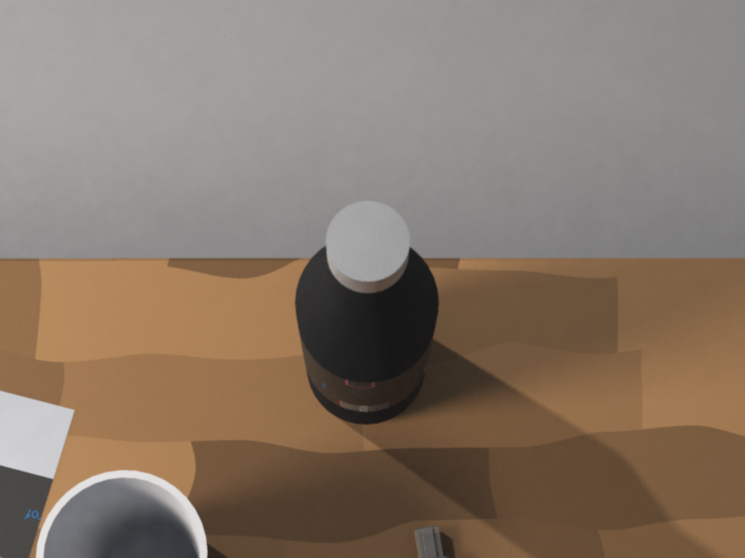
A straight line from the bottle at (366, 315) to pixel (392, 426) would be seven inches long.
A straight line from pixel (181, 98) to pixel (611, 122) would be seventeen inches long.
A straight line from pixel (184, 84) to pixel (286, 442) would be thirty-three inches long.
